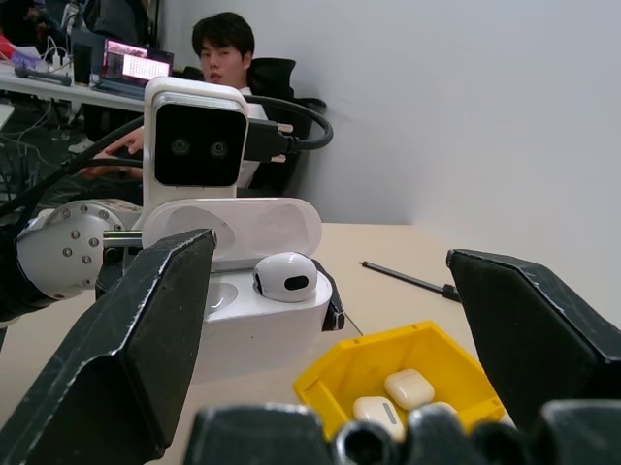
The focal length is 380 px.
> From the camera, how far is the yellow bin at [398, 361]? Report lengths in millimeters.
Around 414 mm.
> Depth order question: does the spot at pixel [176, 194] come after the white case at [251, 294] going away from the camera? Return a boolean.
True
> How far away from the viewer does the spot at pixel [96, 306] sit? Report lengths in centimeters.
6.3 cm or so.
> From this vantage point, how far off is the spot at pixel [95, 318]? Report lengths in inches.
Approximately 2.4 in.
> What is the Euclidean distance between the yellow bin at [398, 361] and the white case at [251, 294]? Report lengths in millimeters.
Around 318 mm, point to point.
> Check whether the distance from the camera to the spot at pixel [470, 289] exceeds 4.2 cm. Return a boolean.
True
